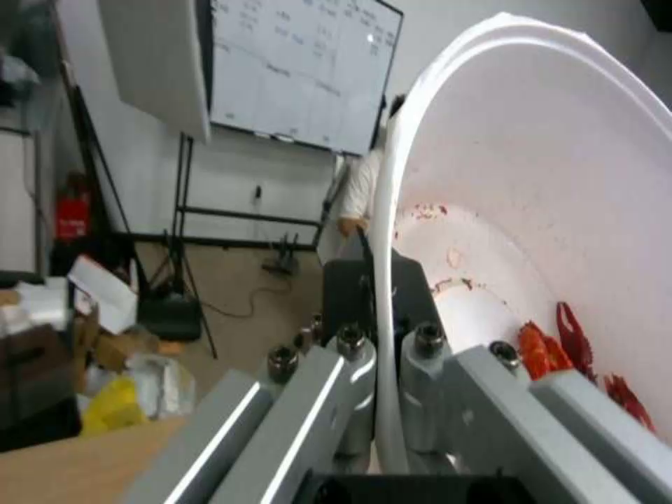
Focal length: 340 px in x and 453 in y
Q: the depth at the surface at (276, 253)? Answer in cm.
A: 329 cm
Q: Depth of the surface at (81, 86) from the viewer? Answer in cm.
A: 219 cm
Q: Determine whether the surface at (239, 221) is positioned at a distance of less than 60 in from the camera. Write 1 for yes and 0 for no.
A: 0
